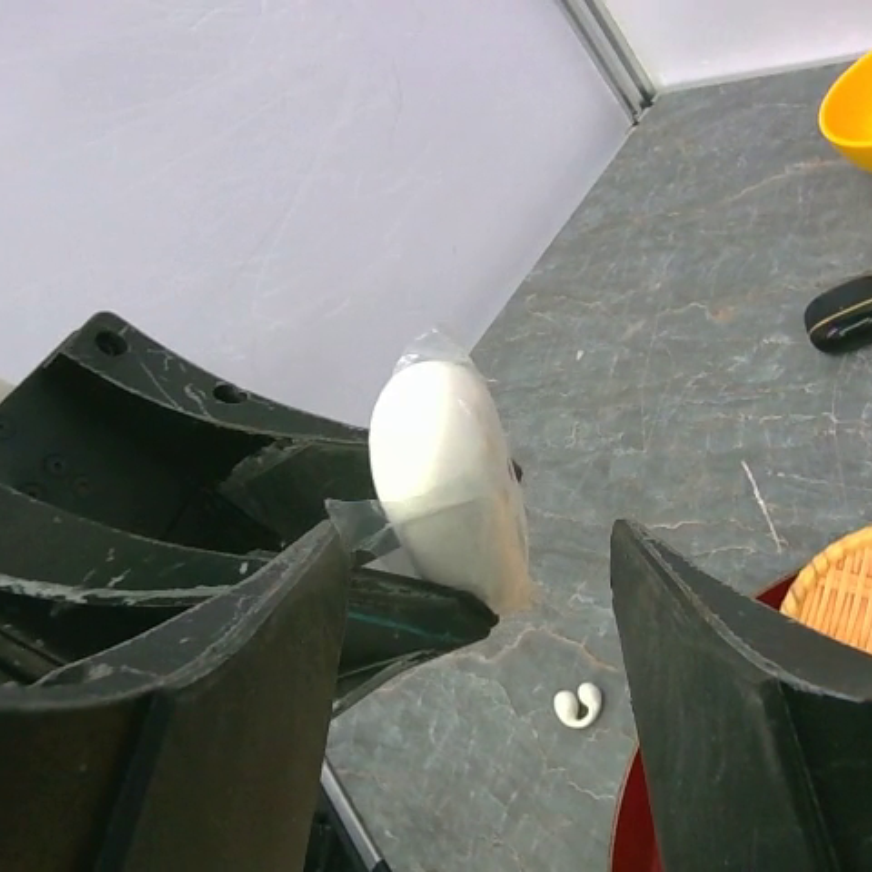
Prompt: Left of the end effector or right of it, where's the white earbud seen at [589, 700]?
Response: right

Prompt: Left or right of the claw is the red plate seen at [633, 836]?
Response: right

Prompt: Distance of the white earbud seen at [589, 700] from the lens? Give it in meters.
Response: 0.408

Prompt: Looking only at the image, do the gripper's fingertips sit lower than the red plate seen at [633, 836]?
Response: no

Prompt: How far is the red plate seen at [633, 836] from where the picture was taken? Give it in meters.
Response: 0.338

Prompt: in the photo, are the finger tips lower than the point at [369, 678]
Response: no

